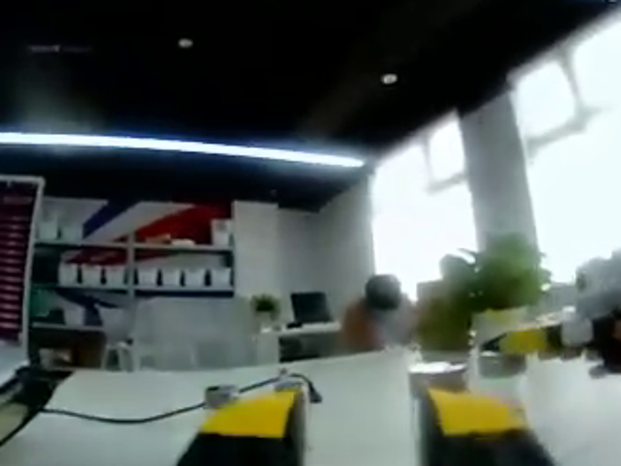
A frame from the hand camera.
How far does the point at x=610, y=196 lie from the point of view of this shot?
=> It's roughly 2.04 meters from the lens.
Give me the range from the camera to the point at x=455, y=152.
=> About 3.52 meters.
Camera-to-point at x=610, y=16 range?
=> 1.86 meters or so.
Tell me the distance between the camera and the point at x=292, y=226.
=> 6.13 meters or so.
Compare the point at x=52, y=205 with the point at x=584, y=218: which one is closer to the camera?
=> The point at x=584, y=218, by the look of it.
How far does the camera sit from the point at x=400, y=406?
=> About 0.64 meters.
